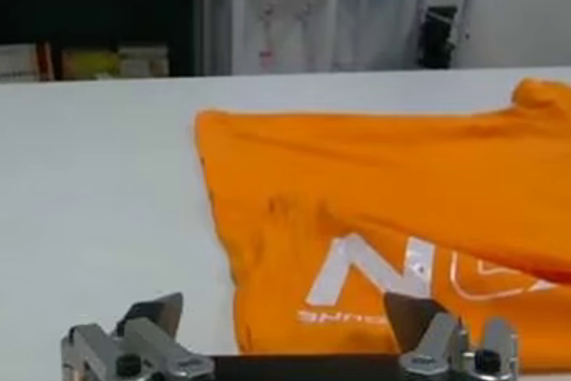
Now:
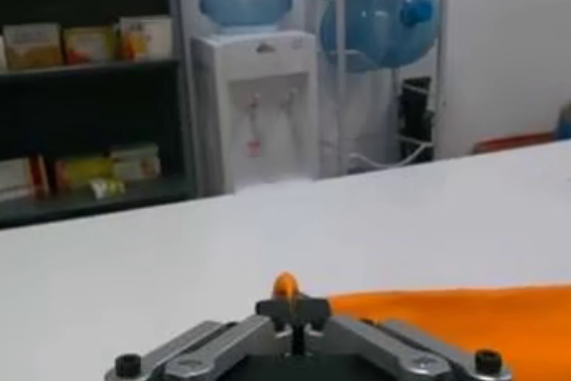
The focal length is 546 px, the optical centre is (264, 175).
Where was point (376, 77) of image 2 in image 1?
[400, 0]
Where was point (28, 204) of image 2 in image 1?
hidden
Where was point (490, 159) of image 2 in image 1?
[505, 73]
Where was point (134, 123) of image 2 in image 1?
[146, 21]
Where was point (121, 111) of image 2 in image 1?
[133, 7]
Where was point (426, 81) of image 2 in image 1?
[451, 11]
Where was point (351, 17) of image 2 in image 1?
out of view
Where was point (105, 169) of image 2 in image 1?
[111, 64]
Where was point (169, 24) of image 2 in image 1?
out of view
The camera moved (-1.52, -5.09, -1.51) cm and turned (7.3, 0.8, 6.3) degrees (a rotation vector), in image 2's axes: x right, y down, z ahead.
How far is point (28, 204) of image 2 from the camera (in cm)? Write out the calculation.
In image 1: hidden, so can't triangulate
Depth by eye: about 156.4 cm
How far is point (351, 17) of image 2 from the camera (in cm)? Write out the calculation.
In image 1: out of view, so can't triangulate
Depth by eye: about 158.0 cm
